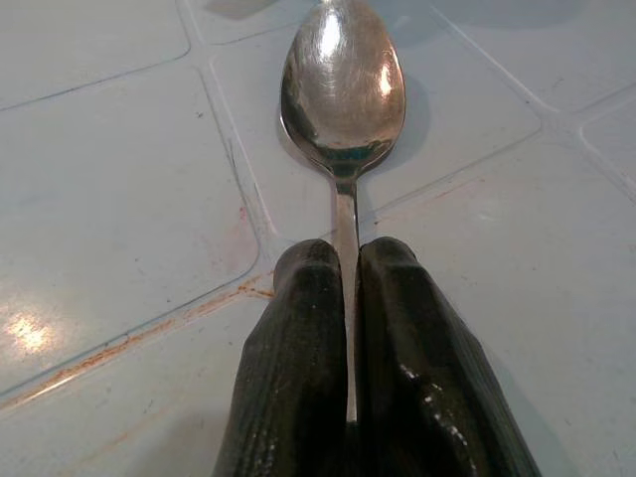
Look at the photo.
In camera coordinates, the spot at pixel 330,136 has a depth of 0.127 metres.
From the viewpoint, the spot at pixel 465,39 is farther than the spot at pixel 528,261 by approximately 0.052 metres.
From the viewpoint of this photo, the spot at pixel 9,335 is 0.100 metres away.
Of the spot at pixel 240,303 and the spot at pixel 280,86, the one farther from the camera is the spot at pixel 280,86.
The spoon at 344,84 has a depth from the camera of 0.124 metres.
The spot at pixel 265,193 lies at roughly 0.124 metres from the camera.
